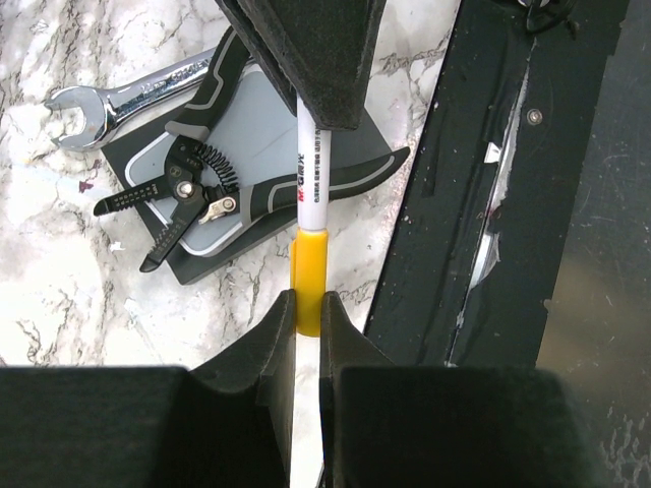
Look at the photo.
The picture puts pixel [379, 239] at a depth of 281 millimeters.
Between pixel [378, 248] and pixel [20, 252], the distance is 238 millimeters.
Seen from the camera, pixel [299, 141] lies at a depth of 119 millimeters.
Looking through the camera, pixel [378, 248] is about 281 millimeters away.
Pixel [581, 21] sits 306 millimeters from the camera.
